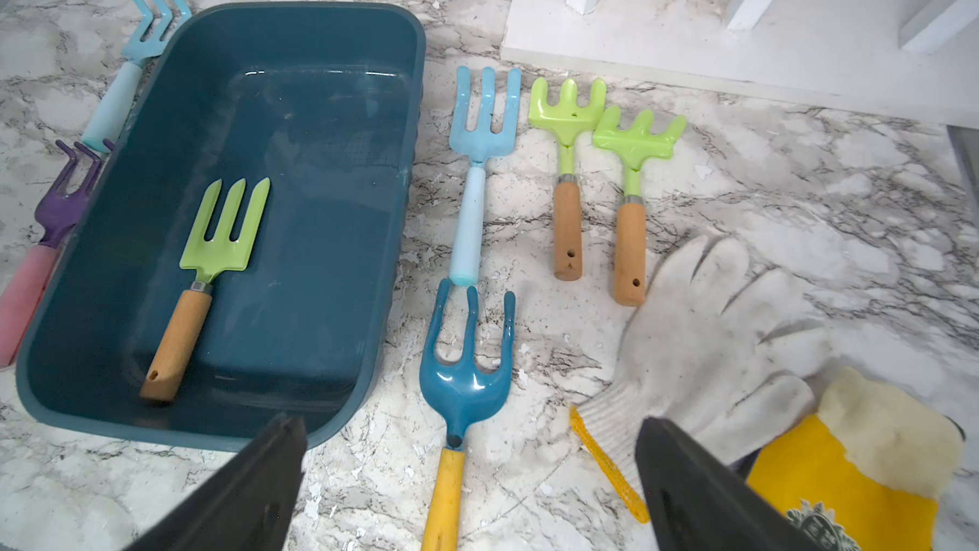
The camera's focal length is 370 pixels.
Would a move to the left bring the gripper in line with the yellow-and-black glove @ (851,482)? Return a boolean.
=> false
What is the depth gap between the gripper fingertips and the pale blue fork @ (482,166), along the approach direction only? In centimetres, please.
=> 26.5cm
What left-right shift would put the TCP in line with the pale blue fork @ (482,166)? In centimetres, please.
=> right 1.7cm
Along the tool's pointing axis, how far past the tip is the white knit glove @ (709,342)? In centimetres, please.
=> 15.3cm
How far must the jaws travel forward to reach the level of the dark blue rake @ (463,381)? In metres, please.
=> 0.139m
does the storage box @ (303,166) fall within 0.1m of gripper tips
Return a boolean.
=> false
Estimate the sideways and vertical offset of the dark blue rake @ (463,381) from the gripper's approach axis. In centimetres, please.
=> right 0.1cm, down 12.8cm
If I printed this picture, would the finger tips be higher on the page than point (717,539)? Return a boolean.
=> true
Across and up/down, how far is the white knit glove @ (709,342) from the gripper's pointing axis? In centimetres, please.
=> right 18.7cm, down 10.3cm
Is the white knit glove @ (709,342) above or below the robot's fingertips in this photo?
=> above
